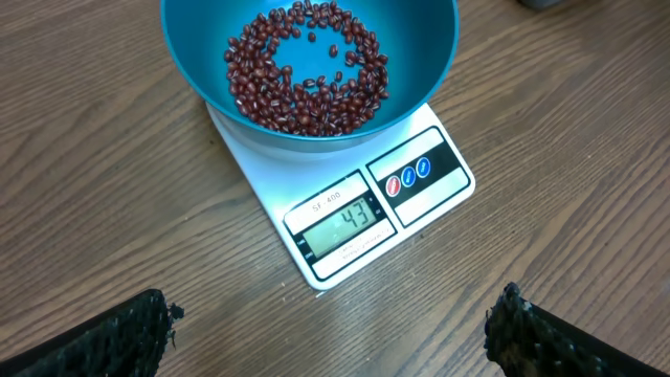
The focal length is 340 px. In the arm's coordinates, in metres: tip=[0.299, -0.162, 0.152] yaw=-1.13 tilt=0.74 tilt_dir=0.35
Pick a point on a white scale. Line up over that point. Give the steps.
White scale: at (352, 198)
Where the gripper would land: (314, 296)
Offset right in the picture: about 0.024 m
Offset up in the picture: about 0.069 m
Picture right, in the arm's axes = (cos(yaw), sin(yaw)) = (cos(-1.13), sin(-1.13)) = (0.427, -0.904)
Picture up, in the arm's axes = (-sin(yaw), cos(yaw)) = (0.904, 0.427)
Move = offset right * picture right + offset up * picture up = 0.024 * (0.427, -0.904) + 0.069 * (0.904, 0.427) = (0.073, 0.008) m
New position = tip + move = (0.299, -0.162) + (0.073, 0.008) = (0.372, -0.154) m
Length of the move = sqrt(0.073^2 + 0.008^2) = 0.073 m
Lined up before the move (within 0.02 m)? 0.073 >= 0.02, so no
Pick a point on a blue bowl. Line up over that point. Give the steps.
Blue bowl: at (415, 26)
Where the gripper would land: (314, 296)
Offset right in the picture: about 0.060 m
Offset up in the picture: about 0.176 m
Picture right, in the arm's axes = (cos(yaw), sin(yaw)) = (cos(-1.13), sin(-1.13)) = (0.427, -0.904)
Picture up, in the arm's axes = (-sin(yaw), cos(yaw)) = (0.904, 0.427)
Move = offset right * picture right + offset up * picture up = 0.060 * (0.427, -0.904) + 0.176 * (0.904, 0.427) = (0.185, 0.021) m
New position = tip + move = (0.299, -0.162) + (0.185, 0.021) = (0.484, -0.141) m
Length of the move = sqrt(0.185^2 + 0.021^2) = 0.186 m
Lined up before the move (within 0.02 m)? 0.186 >= 0.02, so no
